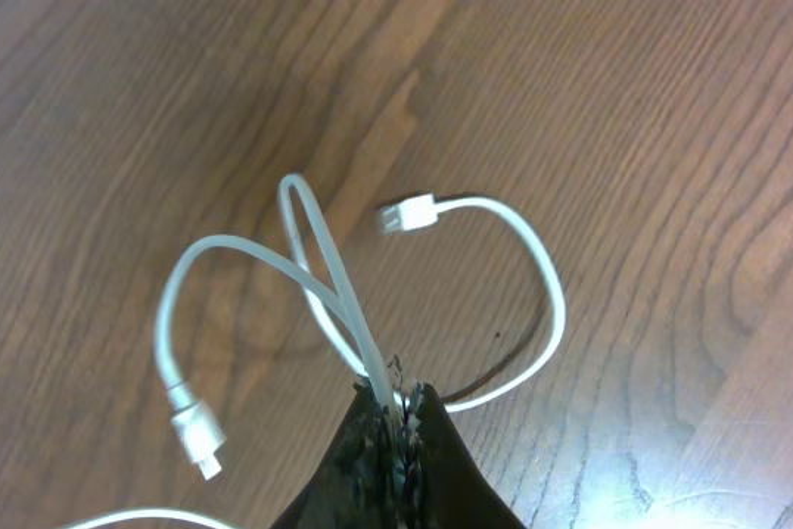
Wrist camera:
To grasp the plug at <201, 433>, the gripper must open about 0.019 meters.
